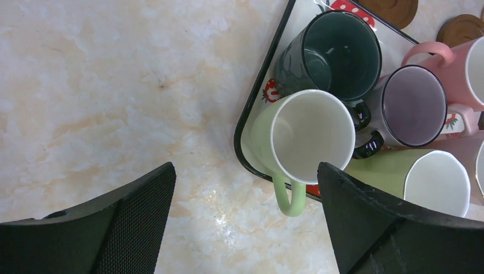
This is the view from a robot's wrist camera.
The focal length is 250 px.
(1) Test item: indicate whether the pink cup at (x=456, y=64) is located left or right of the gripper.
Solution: Right.
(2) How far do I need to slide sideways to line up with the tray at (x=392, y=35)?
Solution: From here, 217 mm to the right.
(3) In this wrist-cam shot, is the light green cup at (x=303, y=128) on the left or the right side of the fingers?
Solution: Hmm, right.
